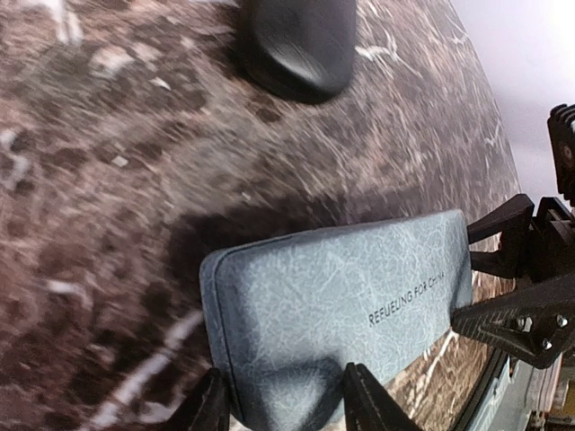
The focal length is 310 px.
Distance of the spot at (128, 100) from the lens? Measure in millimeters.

98 millimeters

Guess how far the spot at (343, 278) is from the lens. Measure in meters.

0.098 meters

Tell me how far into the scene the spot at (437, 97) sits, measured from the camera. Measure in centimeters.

25.7 centimeters

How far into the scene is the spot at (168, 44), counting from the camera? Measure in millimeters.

109 millimeters

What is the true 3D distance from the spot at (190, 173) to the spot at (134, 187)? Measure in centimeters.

2.2 centimeters

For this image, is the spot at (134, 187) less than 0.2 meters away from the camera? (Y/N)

Y

